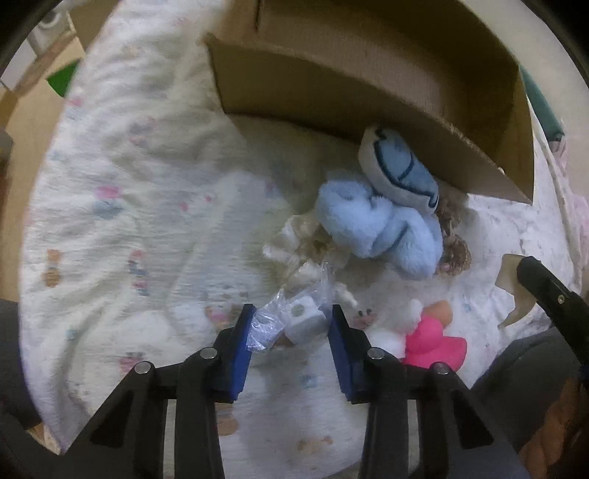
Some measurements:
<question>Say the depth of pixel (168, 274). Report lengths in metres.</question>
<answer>approx. 0.121 m</answer>
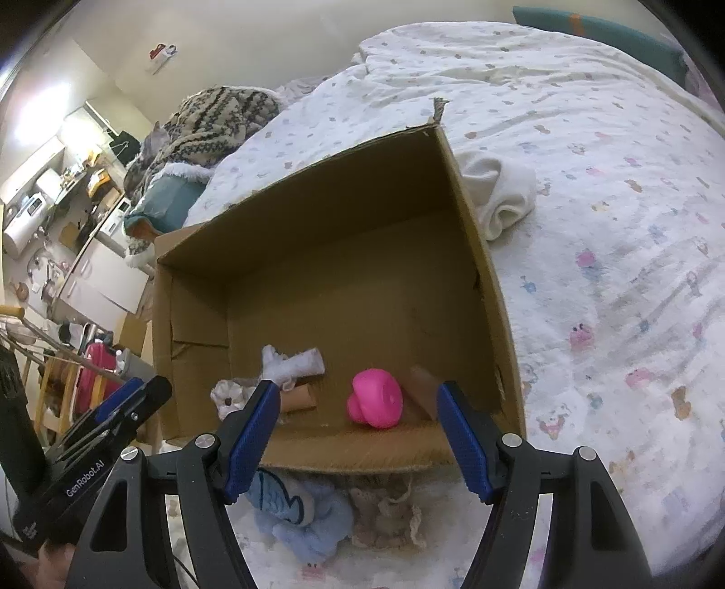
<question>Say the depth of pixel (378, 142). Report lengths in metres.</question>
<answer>approx. 0.146 m</answer>
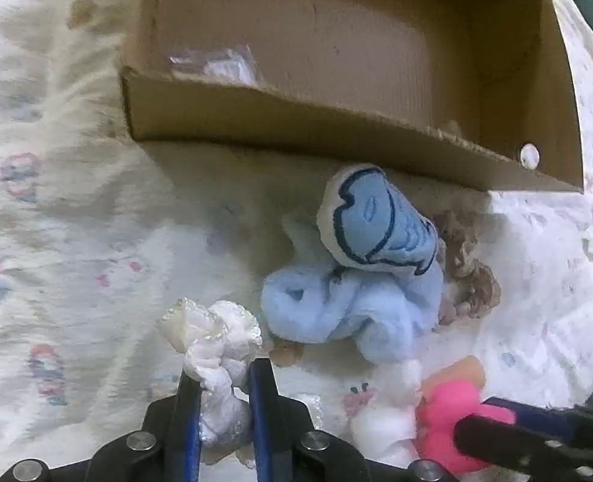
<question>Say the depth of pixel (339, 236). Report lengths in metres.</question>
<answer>approx. 0.150 m</answer>
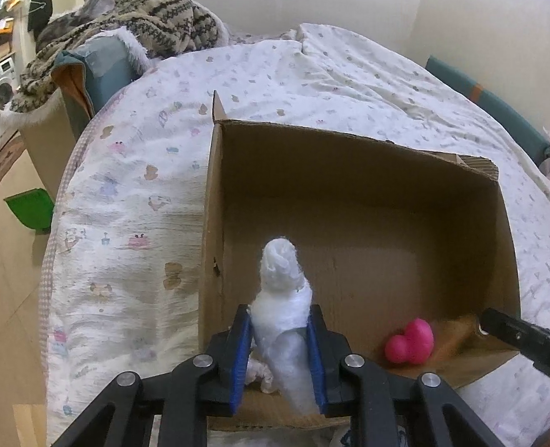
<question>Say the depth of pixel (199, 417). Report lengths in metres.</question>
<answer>approx. 0.053 m</answer>
